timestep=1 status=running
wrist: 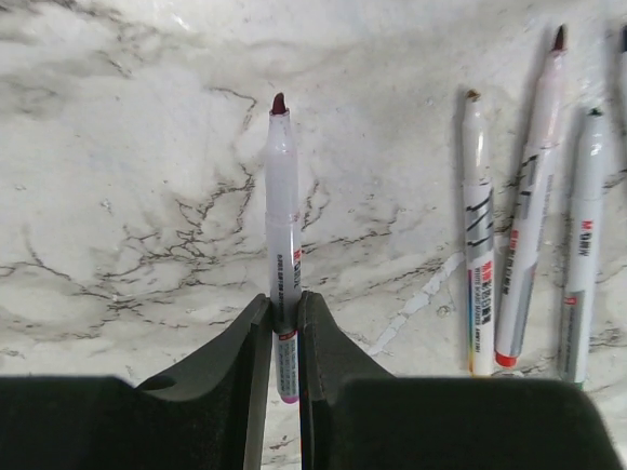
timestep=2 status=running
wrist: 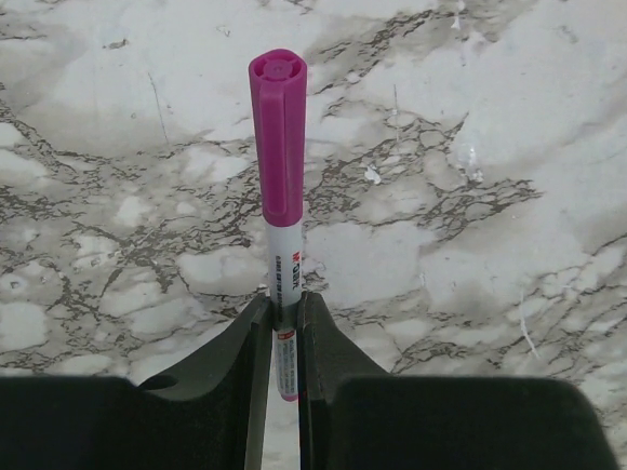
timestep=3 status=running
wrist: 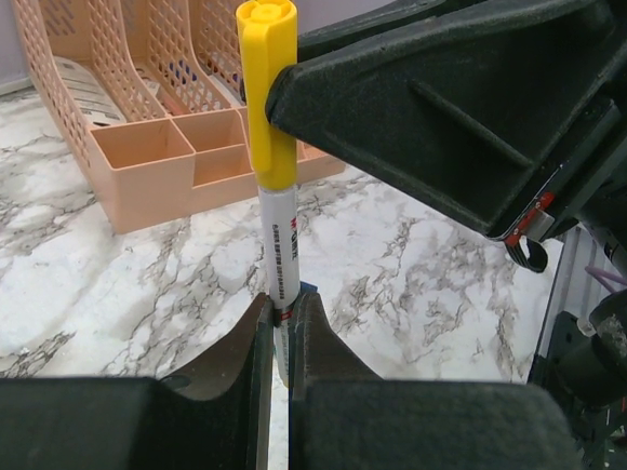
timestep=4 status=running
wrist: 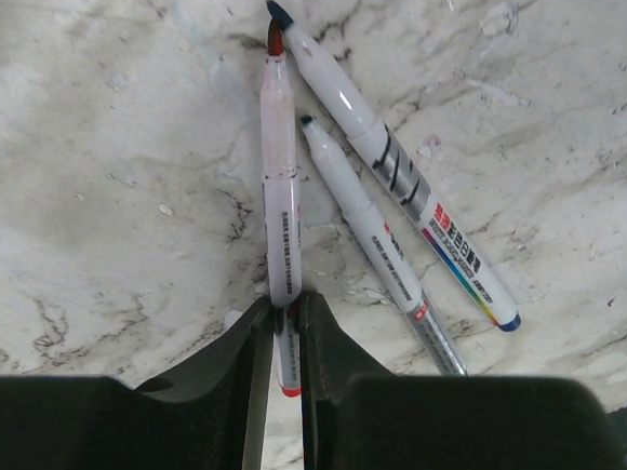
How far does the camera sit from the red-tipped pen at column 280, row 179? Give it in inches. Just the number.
4.5
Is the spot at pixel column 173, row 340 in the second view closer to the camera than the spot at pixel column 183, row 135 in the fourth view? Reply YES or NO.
NO.
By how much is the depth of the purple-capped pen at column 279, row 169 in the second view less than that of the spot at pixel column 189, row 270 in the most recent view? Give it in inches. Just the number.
1.5
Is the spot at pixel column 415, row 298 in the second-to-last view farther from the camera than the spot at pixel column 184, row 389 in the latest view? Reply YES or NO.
YES.
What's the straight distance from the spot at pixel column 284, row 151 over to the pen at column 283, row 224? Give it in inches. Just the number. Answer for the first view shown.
0.8
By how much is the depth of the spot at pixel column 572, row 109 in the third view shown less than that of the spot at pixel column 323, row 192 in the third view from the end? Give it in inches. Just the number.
3.3
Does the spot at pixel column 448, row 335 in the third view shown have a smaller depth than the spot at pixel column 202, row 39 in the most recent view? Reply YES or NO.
NO.
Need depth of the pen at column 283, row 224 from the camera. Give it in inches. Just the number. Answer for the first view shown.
4.4
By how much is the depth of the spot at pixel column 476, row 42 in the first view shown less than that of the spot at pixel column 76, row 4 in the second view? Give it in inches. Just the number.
1.8
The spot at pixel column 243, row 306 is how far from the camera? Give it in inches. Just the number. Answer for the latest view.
5.9
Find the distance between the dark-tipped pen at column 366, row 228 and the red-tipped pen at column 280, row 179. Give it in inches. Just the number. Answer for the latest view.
1.2
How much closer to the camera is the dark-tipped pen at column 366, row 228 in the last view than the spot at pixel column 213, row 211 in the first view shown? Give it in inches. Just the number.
1.3
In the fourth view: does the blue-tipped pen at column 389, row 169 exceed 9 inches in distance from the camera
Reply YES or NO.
NO.
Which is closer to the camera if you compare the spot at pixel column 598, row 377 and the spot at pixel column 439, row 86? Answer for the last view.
spot at pixel column 439, row 86
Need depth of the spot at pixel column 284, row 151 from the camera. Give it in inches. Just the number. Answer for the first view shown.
3.9
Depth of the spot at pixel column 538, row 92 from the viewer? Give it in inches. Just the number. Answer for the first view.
5.5
